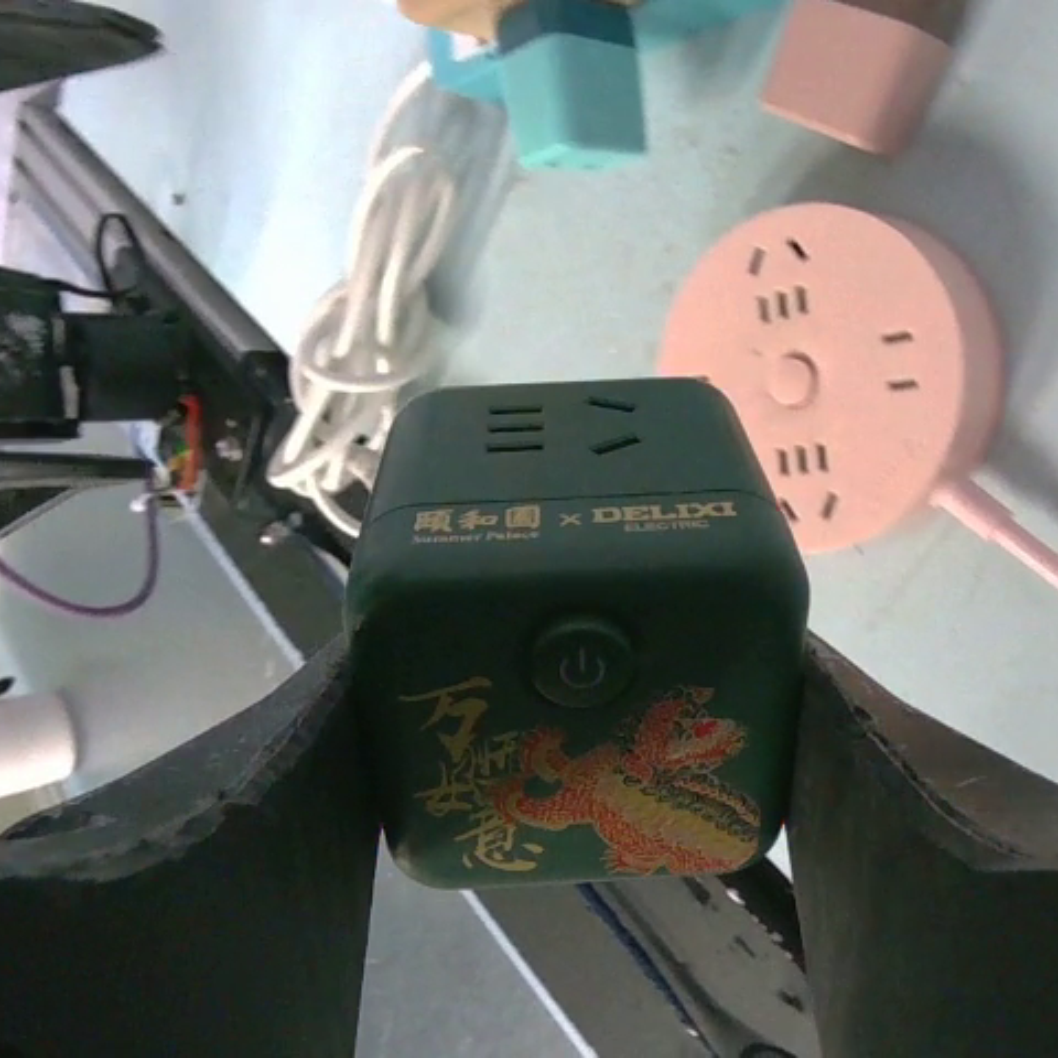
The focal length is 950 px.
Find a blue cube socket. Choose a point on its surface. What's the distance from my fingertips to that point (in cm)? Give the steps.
Where the fingertips would meet: at (585, 644), depth ≈ 14.9 cm
Blue cube socket: at (585, 109), depth ≈ 27.7 cm
Ahead = object depth - fingertip depth = 27.7 - 14.9 = 12.8 cm
Right of the fingertips ≈ -0.1 cm
Down from the fingertips ≈ -14.1 cm
Straight-line distance = √(ahead² + right² + down²) = √(12.8² + (-0.1)² + (-14.1)²) = 19.0 cm
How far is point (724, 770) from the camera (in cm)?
12.1
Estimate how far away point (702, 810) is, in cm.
12.5
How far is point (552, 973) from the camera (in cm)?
41.7
